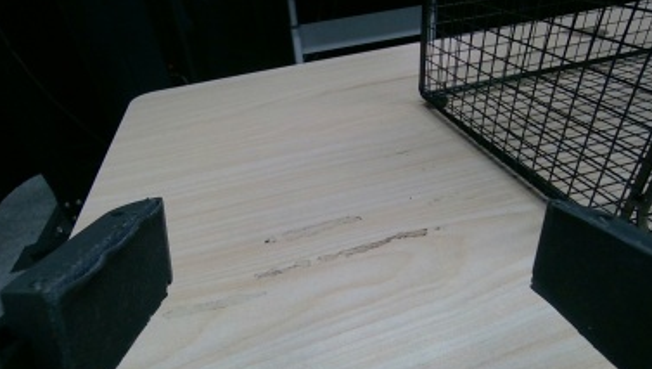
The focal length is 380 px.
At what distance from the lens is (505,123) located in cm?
30.8

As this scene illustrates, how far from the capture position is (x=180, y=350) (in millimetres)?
169

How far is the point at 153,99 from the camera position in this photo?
463mm

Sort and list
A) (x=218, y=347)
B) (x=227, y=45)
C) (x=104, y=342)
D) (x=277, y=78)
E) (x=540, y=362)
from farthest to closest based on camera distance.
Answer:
1. (x=227, y=45)
2. (x=277, y=78)
3. (x=218, y=347)
4. (x=540, y=362)
5. (x=104, y=342)

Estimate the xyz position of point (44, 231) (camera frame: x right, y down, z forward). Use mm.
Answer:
(-1048, 174, 1363)

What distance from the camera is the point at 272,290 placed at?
194mm

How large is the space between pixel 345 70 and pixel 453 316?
355 millimetres

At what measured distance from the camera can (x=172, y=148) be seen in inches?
13.54

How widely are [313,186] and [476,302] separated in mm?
133

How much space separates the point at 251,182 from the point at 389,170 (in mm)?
103

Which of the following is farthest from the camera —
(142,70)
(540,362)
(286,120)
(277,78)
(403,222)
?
(142,70)

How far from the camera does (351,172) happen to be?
27.7cm

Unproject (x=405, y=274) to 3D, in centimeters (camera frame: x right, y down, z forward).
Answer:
(4.1, 4.6, 19.2)

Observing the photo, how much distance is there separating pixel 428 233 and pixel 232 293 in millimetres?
113

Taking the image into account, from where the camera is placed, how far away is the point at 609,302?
7.1 cm

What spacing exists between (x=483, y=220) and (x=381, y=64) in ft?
0.966

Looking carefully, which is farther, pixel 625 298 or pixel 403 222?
pixel 403 222

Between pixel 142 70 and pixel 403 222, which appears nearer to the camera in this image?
pixel 403 222

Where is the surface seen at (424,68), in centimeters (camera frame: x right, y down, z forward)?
(9.3, -11.0, 35.6)

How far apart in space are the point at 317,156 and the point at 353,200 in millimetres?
65

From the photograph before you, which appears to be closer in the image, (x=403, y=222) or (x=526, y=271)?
(x=526, y=271)

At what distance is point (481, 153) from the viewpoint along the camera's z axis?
0.277 m

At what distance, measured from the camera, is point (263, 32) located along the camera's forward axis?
2.061m
